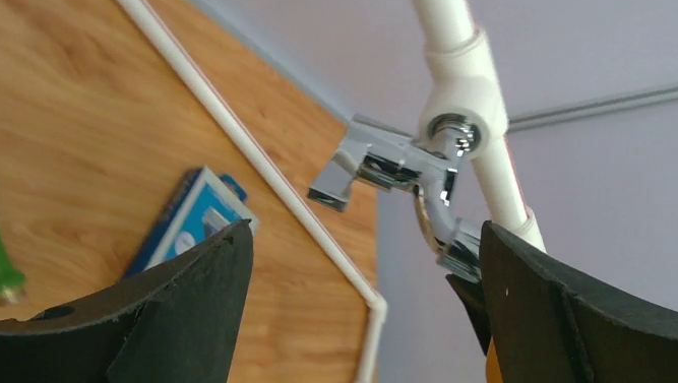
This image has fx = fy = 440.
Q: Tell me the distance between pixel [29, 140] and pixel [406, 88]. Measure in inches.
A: 24.2 in
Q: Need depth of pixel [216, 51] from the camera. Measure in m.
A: 0.625 m
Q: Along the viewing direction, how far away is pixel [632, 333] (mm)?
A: 62 mm
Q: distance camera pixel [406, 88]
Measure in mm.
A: 842 mm
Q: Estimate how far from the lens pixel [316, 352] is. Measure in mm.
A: 732 mm
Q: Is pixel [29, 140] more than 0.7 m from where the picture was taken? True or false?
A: False
